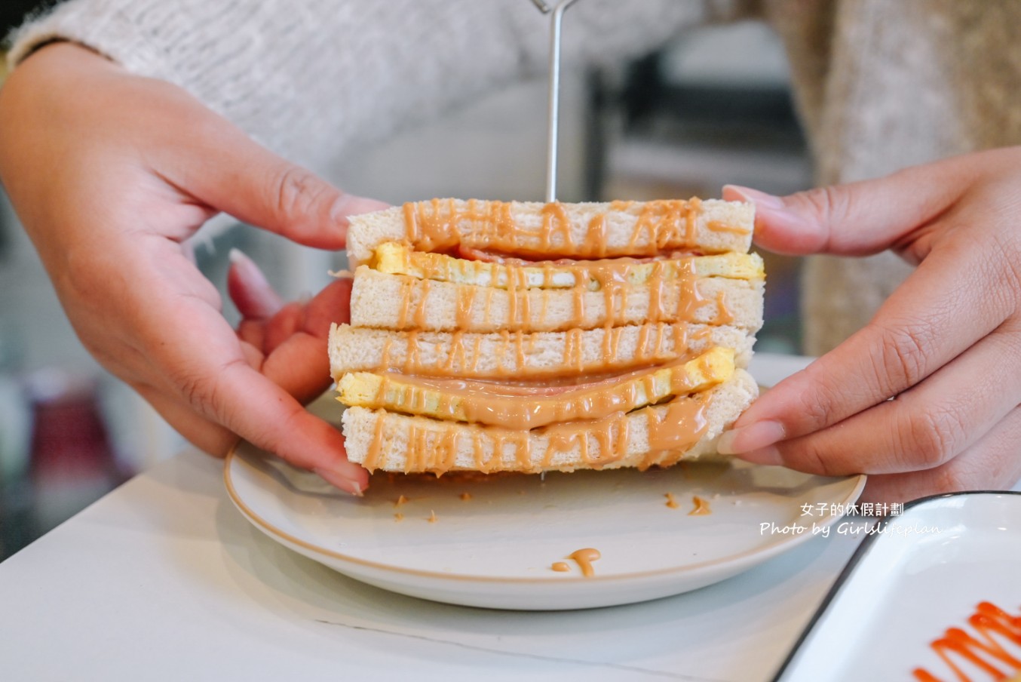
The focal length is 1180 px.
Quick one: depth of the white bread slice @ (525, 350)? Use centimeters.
Approximately 33.0 cm.
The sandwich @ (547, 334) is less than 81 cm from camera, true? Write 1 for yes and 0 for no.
1
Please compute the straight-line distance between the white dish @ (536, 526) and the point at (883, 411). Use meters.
Just about 0.099 m.
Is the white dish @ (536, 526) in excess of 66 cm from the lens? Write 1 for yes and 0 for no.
0
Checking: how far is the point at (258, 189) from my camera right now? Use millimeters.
343 mm or so.
